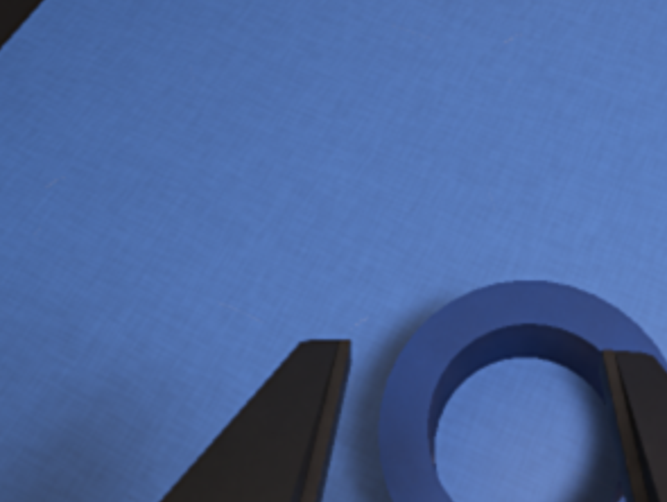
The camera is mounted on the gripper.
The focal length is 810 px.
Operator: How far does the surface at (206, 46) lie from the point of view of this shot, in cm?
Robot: 44.3 cm
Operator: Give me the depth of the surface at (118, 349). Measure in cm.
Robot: 38.2 cm
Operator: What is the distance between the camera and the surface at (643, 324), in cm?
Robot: 34.3 cm
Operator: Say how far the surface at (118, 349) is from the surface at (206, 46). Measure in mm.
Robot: 167 mm
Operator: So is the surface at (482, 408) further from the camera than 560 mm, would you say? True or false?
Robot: False
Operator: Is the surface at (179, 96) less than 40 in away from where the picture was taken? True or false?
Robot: True
